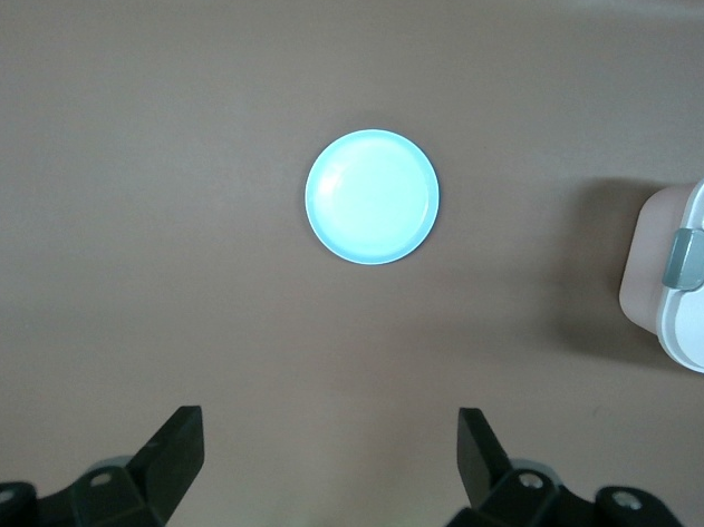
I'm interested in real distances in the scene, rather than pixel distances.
The distance of the point at (616,122) from the point at (338,221) is about 40.5 cm.
The distance between the lens and the point at (348,71) is 60.1 cm.
The camera sees the point at (338,221) at a depth of 62.0 cm.
The point at (8,251) and the point at (397,93) are 63.1 cm apart.
